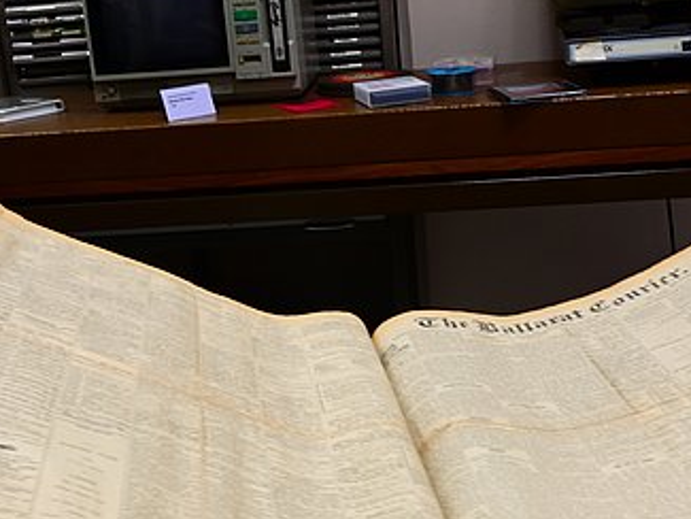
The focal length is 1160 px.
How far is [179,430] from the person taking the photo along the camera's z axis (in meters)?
0.52

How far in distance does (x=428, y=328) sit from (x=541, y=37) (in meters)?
1.74

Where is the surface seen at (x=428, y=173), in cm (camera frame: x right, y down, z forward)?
(12, -13, 173)

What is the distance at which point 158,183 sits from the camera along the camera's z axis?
1762 millimetres

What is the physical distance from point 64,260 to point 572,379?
0.29 m

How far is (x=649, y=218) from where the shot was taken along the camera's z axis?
2.48 meters

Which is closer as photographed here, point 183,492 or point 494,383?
point 183,492

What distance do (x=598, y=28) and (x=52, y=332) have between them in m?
1.44

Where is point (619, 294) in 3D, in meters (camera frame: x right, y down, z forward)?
(0.17, 0.02, 0.71)

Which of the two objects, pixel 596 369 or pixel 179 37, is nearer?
pixel 596 369

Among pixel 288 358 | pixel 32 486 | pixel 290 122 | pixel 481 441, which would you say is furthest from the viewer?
pixel 290 122

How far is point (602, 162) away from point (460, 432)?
1200mm

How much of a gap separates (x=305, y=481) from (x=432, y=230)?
77.3 inches

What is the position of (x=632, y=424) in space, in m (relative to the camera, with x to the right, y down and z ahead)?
(0.14, 0.08, 0.56)

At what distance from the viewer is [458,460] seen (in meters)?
0.54

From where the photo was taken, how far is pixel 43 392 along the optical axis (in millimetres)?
501

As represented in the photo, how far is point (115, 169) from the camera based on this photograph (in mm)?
1757

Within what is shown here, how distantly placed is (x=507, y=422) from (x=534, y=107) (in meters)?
1.16

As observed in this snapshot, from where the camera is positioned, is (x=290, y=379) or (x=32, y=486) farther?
(x=290, y=379)

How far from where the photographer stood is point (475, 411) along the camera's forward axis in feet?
1.94

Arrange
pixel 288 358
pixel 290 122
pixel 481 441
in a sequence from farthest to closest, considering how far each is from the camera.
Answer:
pixel 290 122 → pixel 288 358 → pixel 481 441

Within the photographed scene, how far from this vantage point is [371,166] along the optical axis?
1.73 m

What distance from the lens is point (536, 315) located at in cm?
71
